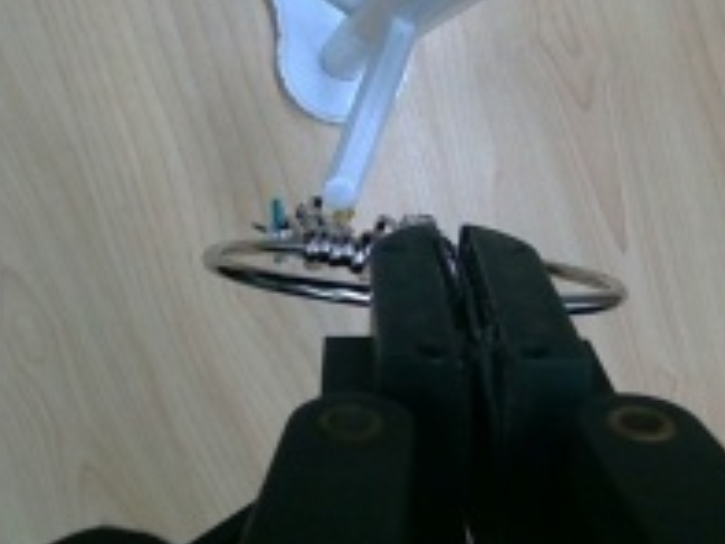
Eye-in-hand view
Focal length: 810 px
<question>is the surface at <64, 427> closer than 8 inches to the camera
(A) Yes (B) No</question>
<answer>B</answer>
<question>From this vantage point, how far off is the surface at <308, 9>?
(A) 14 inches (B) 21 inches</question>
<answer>A</answer>
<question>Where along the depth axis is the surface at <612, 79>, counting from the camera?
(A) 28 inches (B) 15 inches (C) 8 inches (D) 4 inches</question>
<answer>B</answer>
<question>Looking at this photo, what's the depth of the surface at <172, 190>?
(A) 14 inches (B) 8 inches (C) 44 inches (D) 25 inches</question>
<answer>A</answer>
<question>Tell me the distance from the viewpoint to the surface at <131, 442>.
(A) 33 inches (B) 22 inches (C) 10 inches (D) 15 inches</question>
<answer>D</answer>
